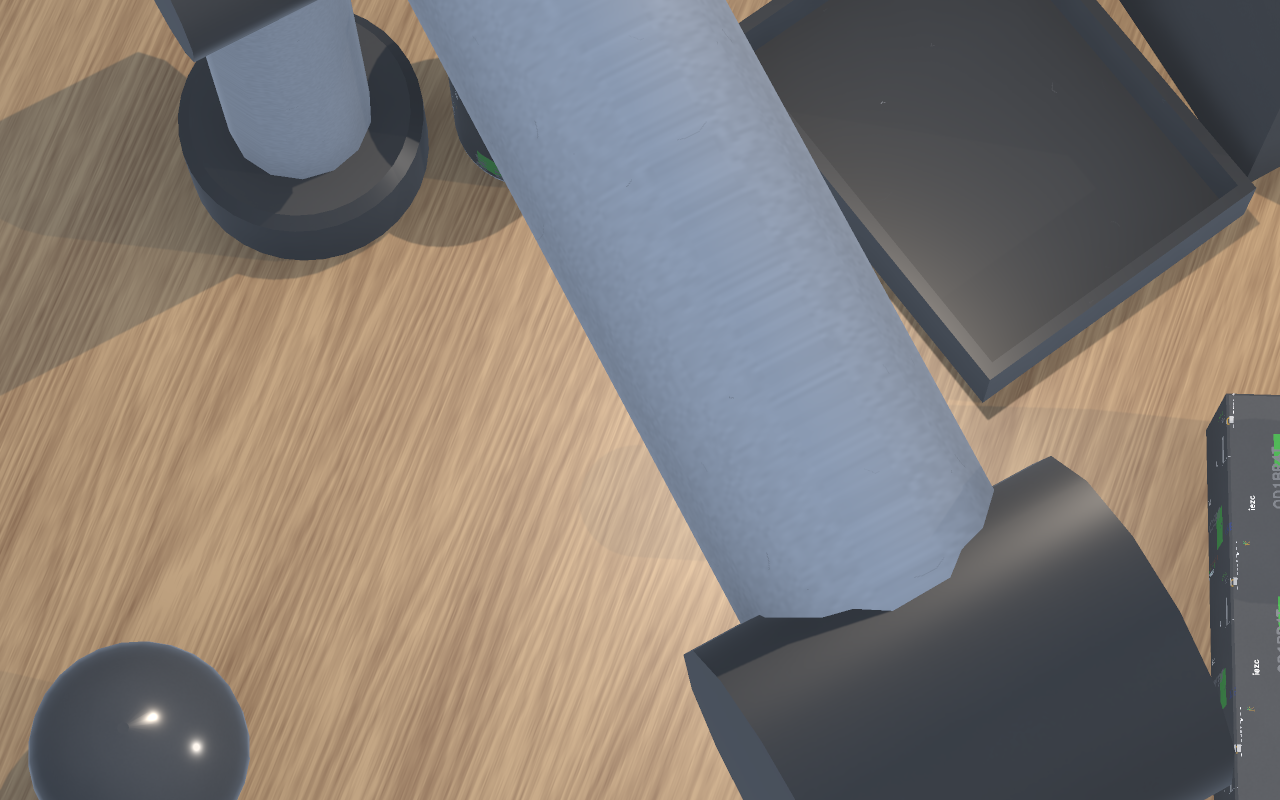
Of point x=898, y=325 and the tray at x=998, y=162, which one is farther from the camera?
The tray at x=998, y=162
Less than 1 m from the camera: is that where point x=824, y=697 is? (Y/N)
Y
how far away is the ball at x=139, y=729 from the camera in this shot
Approx. 0.984 m
